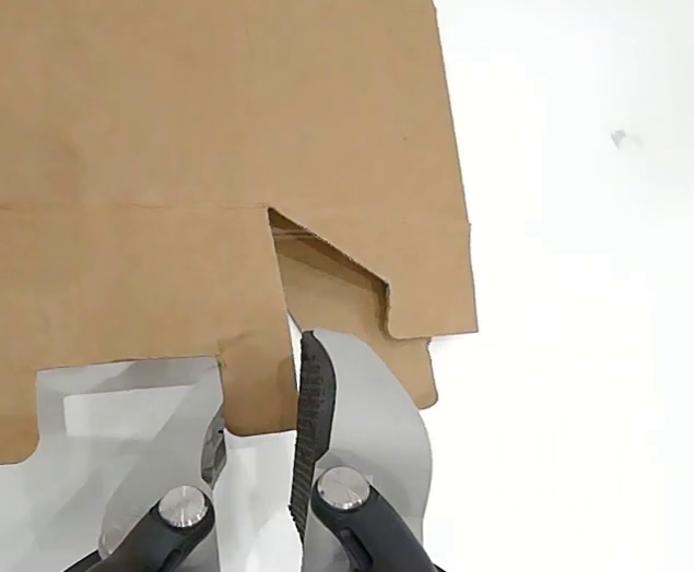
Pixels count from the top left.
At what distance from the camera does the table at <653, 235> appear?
The range from the camera to the table at <653, 235> is 0.259 meters.
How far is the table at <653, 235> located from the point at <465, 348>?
The Euclidean distance from the table at <653, 235> to the point at <465, 348> measures 0.124 meters.
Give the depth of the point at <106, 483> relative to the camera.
From the look of it, the point at <106, 483> is 0.132 meters from the camera.
